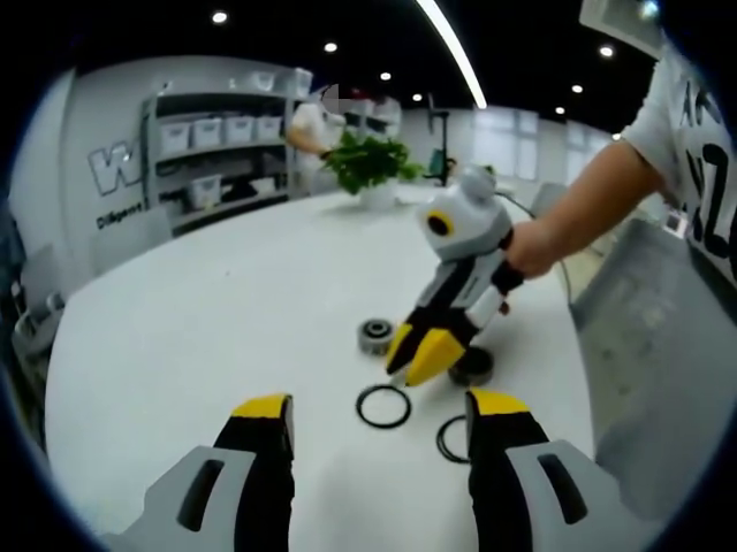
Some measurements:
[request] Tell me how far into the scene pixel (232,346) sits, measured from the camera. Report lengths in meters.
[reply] In this image, the depth of pixel (232,346) is roughly 0.242 meters.
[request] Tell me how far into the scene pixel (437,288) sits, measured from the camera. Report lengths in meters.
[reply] In this image, the depth of pixel (437,288) is roughly 0.233 meters.
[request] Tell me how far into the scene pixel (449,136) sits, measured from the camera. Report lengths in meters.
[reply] In this image, the depth of pixel (449,136) is roughly 4.331 meters.
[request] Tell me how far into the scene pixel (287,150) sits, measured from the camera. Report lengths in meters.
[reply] In this image, the depth of pixel (287,150) is roughly 2.101 meters.
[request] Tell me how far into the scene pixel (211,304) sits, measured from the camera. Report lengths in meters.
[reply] In this image, the depth of pixel (211,304) is roughly 0.320 meters.
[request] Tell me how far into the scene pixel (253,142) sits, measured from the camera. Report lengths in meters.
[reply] In this image, the depth of pixel (253,142) is roughly 1.747 meters.
